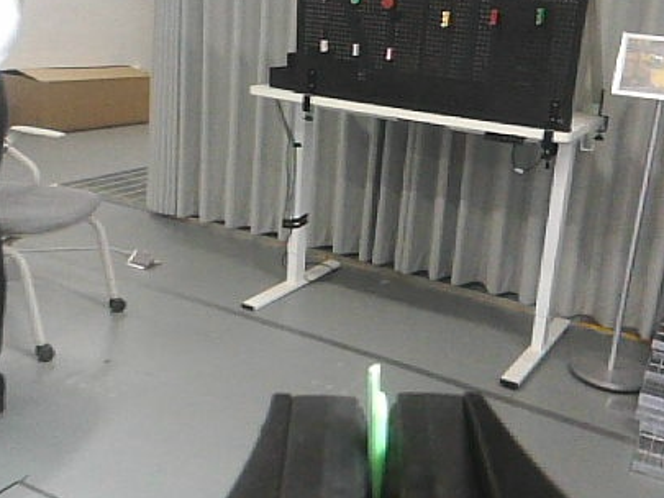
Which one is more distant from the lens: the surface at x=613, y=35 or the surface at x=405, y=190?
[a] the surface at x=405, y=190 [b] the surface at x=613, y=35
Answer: a
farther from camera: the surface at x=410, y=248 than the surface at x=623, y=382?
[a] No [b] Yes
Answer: b
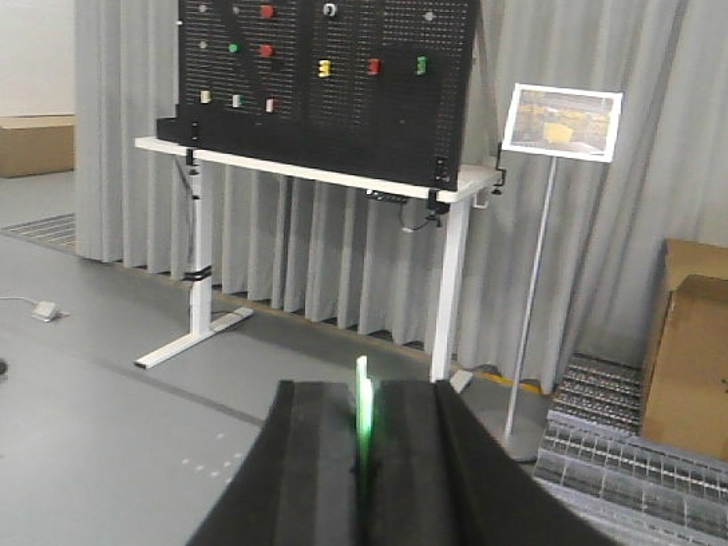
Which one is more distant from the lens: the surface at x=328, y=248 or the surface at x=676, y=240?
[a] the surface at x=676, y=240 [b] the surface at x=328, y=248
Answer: b
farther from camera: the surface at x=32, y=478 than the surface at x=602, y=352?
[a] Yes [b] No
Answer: b
